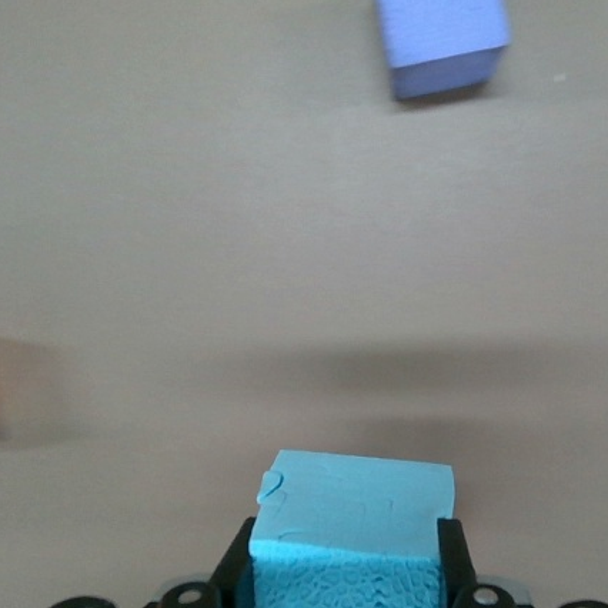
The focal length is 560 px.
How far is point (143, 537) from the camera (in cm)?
38.4
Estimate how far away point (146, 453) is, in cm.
37.3
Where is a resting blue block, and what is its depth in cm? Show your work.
Position in the image: (444, 37)
Opposite edges: (386, 46), (507, 22)
Size in pixels = sqrt((507 - 386)**2 + (46 - 22)**2) = 123 px
Physical size ~ 6.1 cm
Distance from the camera = focal length * physical size / size in pixels = 560 * 6.1 / 123 = 27.8 cm
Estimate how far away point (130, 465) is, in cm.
37.5
